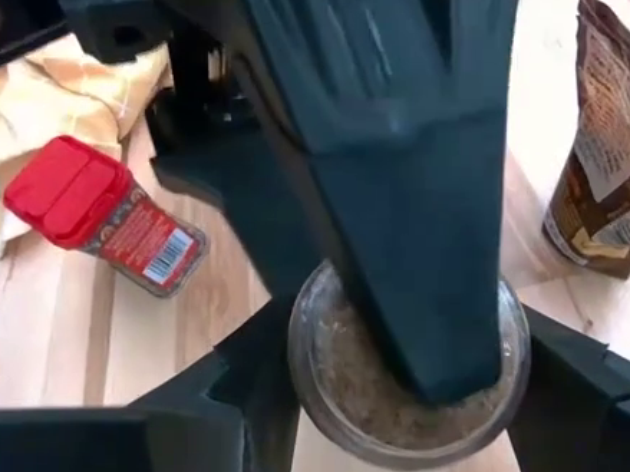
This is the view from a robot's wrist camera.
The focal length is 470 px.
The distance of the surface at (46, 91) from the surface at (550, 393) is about 352 millimeters.
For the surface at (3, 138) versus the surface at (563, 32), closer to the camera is the surface at (563, 32).
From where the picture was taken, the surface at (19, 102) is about 313 millimeters away.
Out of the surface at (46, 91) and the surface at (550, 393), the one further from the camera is the surface at (46, 91).
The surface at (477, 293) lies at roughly 63 millimeters from the camera.
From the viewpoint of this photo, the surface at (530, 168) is 250 millimeters away.
